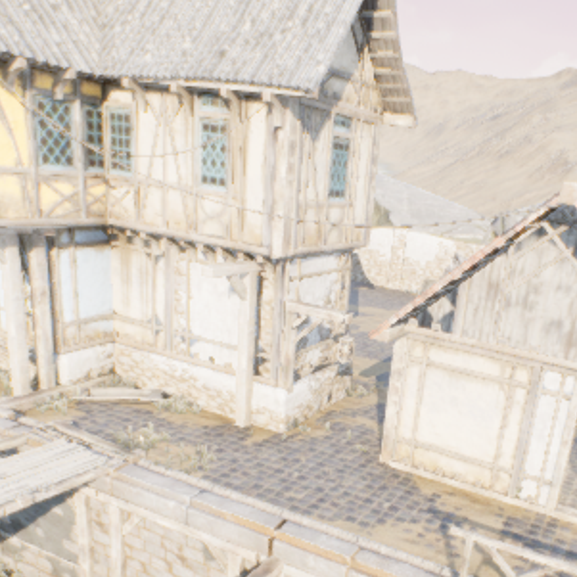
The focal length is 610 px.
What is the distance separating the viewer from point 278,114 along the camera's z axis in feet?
40.3

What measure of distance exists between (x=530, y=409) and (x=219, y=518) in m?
5.93

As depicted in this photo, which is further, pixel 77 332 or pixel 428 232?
pixel 428 232

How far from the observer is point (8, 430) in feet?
43.2

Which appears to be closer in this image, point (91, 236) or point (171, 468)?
point (171, 468)

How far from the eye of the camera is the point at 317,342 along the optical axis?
49.7ft

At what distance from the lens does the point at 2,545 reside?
14034 mm

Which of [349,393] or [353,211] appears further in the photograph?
[349,393]

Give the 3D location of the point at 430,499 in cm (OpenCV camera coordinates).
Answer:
(274, 409, 1115)

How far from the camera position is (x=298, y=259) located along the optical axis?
13.8m

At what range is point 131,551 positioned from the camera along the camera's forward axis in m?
11.8

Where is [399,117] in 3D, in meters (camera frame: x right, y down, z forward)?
(2.83, -4.04, 15.63)

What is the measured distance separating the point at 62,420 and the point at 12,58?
6.94m

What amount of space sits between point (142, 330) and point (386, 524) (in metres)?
8.33

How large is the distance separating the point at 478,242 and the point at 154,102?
23.1 metres

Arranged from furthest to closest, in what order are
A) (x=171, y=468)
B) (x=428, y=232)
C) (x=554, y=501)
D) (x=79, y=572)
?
(x=428, y=232) → (x=79, y=572) → (x=171, y=468) → (x=554, y=501)

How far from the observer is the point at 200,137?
533 inches

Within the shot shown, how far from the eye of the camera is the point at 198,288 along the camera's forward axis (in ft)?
48.9

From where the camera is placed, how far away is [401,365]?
476 inches

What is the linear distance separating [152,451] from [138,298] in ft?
14.6

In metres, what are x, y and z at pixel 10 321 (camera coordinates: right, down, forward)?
(-5.72, 0.86, 14.36)

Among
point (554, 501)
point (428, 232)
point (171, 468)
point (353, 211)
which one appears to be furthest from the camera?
point (428, 232)

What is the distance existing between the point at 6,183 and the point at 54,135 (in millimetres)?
1437
